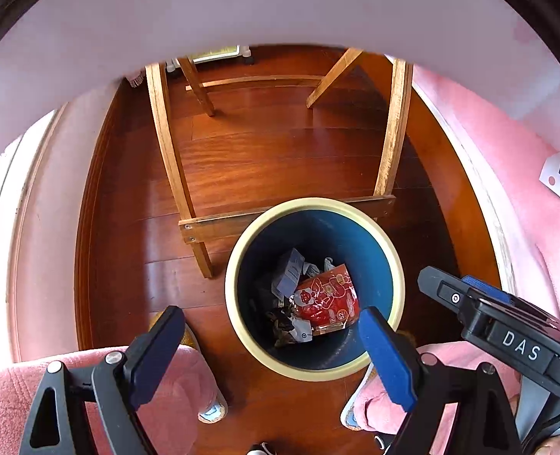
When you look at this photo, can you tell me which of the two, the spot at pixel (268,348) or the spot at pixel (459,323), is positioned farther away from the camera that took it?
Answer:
spot at pixel (459,323)
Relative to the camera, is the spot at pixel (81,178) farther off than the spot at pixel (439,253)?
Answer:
No.
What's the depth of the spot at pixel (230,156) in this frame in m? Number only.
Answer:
0.635
